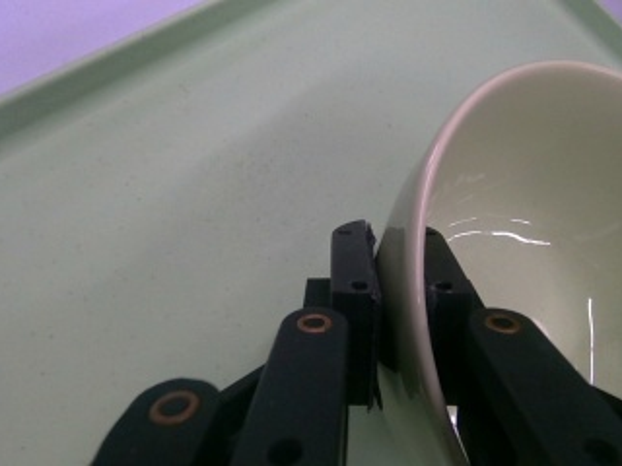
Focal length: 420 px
Estimate the distance that separates the spot at pixel (374, 115) and the spot at pixel (224, 276). Measure in inches. 3.3 in
Estimate depth: the spot at pixel (94, 103). Measure in inches. 5.2 in
Under 10 in from the camera, the spot at pixel (278, 253)? yes
How far into the scene is the spot at pixel (224, 276), counting from the camera in inches? 4.9 in
how far is it the spot at pixel (94, 103) to the spot at pixel (166, 400)
Measure in inches. 4.2 in
Is distance camera to the spot at pixel (28, 136) smaller than 10 in? yes
